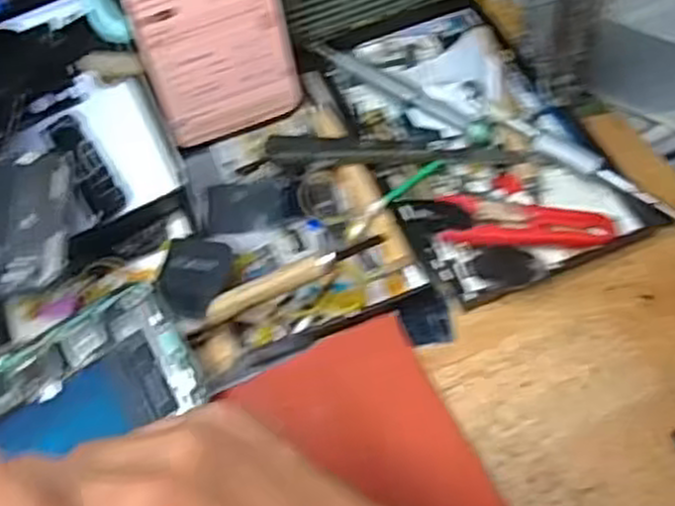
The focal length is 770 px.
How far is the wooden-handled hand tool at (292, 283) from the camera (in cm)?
33.9
